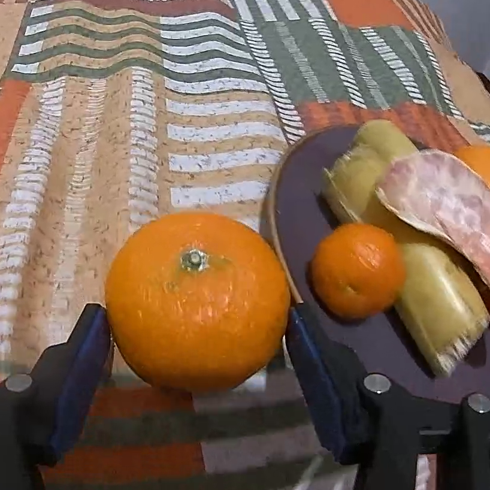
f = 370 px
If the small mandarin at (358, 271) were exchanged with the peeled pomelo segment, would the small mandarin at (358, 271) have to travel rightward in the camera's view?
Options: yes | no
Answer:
yes
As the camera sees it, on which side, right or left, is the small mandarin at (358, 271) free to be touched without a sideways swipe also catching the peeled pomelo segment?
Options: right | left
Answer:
left
